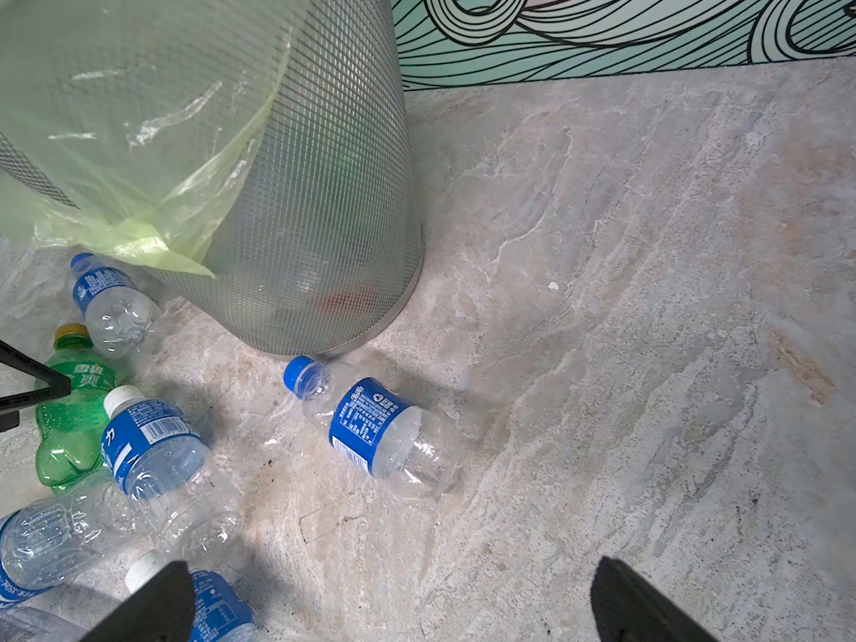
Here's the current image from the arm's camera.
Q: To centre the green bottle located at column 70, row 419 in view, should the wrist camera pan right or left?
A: Left
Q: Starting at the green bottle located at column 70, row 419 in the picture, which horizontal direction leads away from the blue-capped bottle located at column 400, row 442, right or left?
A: Left
